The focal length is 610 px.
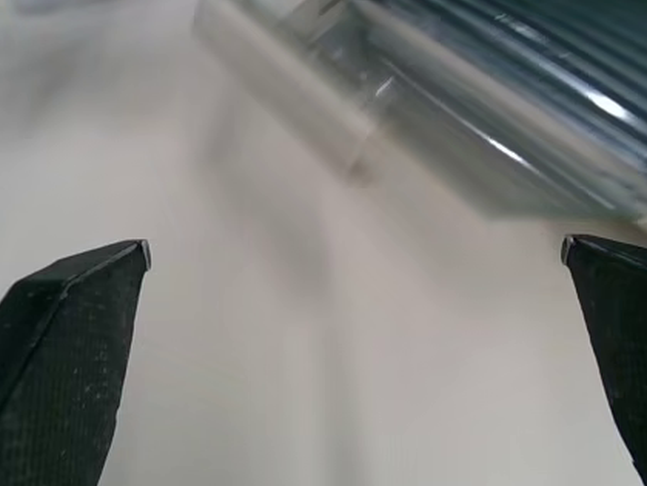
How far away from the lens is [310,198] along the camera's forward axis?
1.004ft

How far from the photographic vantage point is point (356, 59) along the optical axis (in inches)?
15.22

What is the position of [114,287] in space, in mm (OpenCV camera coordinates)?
(-29, 6, 85)

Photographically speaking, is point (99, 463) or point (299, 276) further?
point (299, 276)

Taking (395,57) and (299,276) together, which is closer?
(299,276)

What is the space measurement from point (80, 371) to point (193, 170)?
25.7cm

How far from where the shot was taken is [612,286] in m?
0.087

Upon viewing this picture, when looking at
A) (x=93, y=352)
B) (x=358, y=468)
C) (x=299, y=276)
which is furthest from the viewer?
(x=299, y=276)

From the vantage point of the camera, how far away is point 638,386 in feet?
0.261

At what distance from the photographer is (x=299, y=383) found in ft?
0.793

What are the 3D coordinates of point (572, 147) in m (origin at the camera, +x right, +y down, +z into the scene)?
(0.115, -0.044, 0.277)

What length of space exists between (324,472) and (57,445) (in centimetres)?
16.3

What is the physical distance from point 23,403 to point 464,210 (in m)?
0.256

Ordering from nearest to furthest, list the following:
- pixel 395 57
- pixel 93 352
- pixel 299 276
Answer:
pixel 93 352, pixel 299 276, pixel 395 57

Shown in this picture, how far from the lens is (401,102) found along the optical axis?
356 mm

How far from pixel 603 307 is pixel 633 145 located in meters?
0.219

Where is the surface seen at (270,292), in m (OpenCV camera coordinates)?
(-0.023, 0.022, 0.271)

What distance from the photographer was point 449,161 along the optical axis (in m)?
0.320

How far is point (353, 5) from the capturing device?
14.57 inches

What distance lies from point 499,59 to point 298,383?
0.206 meters

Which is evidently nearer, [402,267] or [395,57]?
[402,267]

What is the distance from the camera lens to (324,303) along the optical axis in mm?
265

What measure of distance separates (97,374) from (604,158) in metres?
0.250
